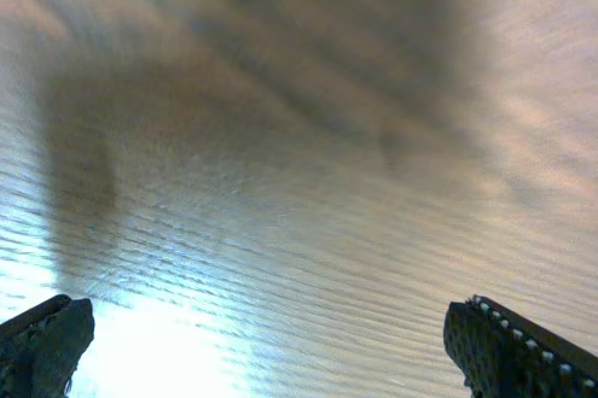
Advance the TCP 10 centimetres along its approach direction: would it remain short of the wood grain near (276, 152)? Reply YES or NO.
NO

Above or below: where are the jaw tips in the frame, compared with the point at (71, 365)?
above

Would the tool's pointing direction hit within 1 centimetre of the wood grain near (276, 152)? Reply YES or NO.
NO

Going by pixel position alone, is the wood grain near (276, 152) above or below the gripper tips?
above

